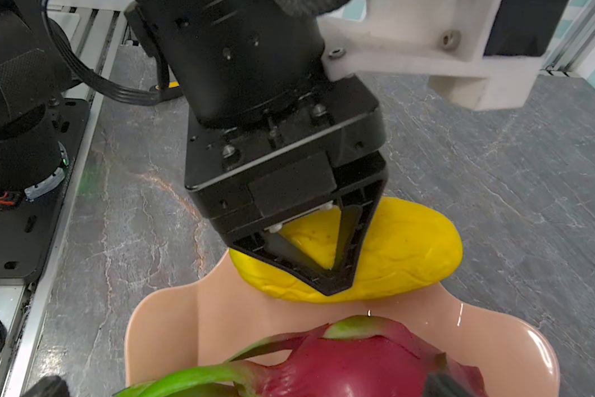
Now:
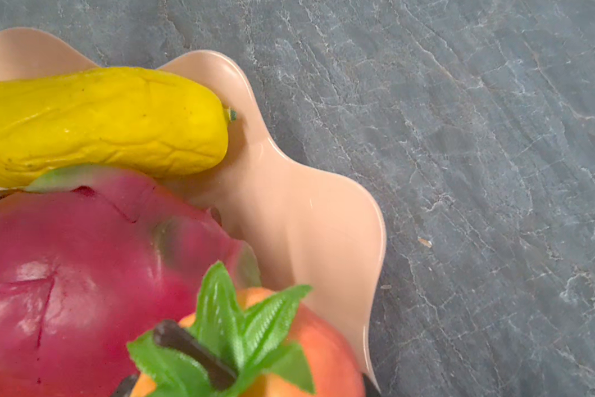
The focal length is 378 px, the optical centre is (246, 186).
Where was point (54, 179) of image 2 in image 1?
[348, 329]
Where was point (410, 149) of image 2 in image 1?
[508, 277]
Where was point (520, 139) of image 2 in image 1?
[586, 264]
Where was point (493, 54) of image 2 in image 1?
[543, 193]
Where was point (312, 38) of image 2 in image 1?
[407, 187]
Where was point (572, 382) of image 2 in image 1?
out of view
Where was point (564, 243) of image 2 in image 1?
out of view
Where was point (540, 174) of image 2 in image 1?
out of view
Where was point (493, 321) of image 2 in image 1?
out of view
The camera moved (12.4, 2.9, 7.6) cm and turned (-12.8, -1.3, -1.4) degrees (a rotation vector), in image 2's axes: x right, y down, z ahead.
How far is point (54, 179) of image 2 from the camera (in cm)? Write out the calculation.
Same point in image 1: (348, 329)
Lens distortion: small, but non-square pixels can throw off triangulation
Depth by eye ~ 12.9 cm
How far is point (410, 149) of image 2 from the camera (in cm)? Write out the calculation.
Same point in image 1: (508, 277)
Lens distortion: small
Without the rotation = (508, 277) rotated by (12.8, 1.3, 1.4) degrees = (512, 198)
Shift in x = 512 - 410 = 102 px
Pixels from centre = 512 - 246 = 266 px
Depth = (focal length * move right - pixels from centre * move ahead) / shift = (378 * 12.4 - 266 * 7.6) / 102 = (4687.2 - 2021.6) / 102 = 2665.6 / 102 = 26.1 cm
